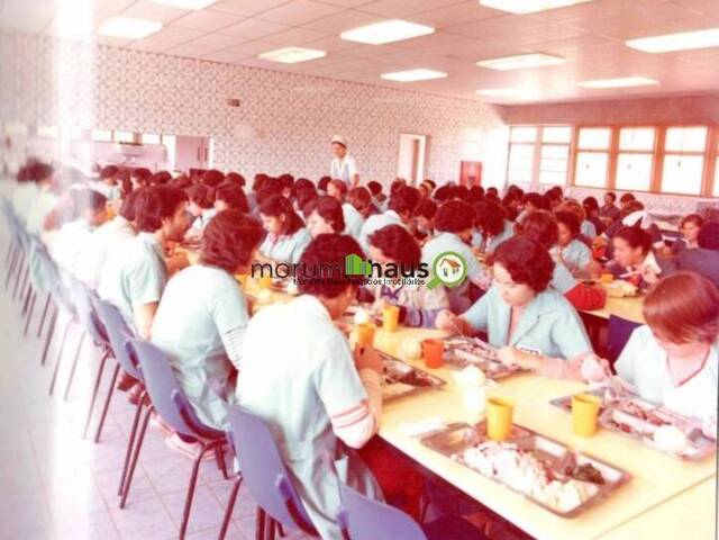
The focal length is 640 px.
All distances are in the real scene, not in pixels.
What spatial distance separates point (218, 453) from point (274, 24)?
13.5 feet

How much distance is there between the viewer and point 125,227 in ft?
10.2

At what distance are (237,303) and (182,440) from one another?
47cm

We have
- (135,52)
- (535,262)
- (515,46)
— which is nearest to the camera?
(535,262)

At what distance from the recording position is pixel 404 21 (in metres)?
5.01

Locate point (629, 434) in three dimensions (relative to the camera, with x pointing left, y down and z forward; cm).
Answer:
(-63, 38, 150)

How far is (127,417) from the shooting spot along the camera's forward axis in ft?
9.55

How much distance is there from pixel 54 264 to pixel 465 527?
1.14 meters

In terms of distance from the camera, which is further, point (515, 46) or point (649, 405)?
point (515, 46)

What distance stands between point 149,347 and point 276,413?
0.50m

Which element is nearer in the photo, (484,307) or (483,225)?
(484,307)

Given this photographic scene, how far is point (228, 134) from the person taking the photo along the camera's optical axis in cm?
817

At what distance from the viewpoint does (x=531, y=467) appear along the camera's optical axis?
126 cm

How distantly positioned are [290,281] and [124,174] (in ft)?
11.3

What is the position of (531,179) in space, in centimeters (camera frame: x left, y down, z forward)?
(-290, -152, 1081)

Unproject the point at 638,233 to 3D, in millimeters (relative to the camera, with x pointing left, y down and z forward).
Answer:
(-1519, -199, 3504)

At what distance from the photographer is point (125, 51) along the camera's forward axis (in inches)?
286

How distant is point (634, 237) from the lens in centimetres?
348

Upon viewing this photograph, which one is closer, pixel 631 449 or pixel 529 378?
pixel 631 449

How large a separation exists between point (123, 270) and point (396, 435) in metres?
1.46

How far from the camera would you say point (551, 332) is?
7.12 ft

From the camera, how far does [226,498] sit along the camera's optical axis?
227cm

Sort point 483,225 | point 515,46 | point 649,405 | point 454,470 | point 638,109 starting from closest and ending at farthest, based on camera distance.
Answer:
point 454,470, point 649,405, point 483,225, point 515,46, point 638,109
